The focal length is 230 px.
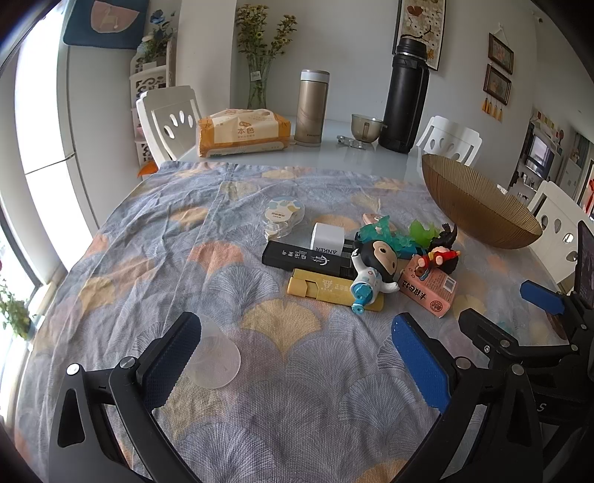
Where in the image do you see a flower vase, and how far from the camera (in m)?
[257, 80], 0.766 m

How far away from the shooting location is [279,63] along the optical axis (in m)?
0.759

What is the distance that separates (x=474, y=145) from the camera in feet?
1.912

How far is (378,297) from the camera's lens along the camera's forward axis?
173 millimetres

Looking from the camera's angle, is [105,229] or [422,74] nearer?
[105,229]

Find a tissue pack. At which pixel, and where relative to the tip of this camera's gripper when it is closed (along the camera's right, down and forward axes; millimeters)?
[241, 132], offset (-105, -268, 281)

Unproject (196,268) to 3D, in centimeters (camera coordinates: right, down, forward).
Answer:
(-8.8, 1.9, 19.2)

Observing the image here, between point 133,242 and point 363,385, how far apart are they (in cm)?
25.9

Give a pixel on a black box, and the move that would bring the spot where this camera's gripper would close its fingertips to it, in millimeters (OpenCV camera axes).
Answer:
[307,256], offset (12, -28, 72)

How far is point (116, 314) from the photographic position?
0.466 feet

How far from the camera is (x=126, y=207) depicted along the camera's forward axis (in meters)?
0.258

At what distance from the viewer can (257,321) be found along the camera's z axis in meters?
0.160

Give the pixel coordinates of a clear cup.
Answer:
(213, 356)

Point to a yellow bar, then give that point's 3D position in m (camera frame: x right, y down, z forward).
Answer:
(327, 292), at (0.026, 0.035, 0.176)

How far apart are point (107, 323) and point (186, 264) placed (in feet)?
0.307

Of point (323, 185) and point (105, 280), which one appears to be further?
point (323, 185)

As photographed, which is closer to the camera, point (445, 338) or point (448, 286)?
point (445, 338)

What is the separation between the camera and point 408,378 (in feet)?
0.426

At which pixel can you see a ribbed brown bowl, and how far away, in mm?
(479, 207), 210 mm

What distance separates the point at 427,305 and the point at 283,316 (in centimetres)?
13.0

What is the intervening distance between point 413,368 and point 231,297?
138 millimetres

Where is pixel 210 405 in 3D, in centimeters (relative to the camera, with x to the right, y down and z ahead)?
(-5.1, 9.5, 10.7)

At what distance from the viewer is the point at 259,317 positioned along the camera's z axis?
16.3 centimetres
